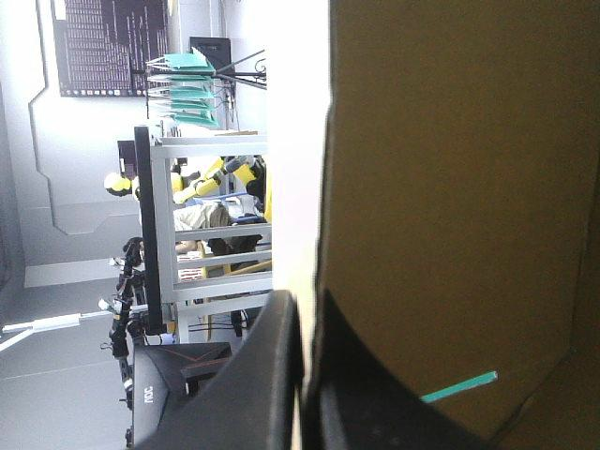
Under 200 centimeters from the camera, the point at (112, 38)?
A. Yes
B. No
B
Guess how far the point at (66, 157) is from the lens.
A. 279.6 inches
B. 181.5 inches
B
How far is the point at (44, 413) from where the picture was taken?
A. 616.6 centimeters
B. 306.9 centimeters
B
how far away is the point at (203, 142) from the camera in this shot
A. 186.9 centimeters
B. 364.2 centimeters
A
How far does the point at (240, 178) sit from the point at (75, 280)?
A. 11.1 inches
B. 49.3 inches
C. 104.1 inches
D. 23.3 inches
C
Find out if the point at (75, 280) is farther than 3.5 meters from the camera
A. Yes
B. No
A
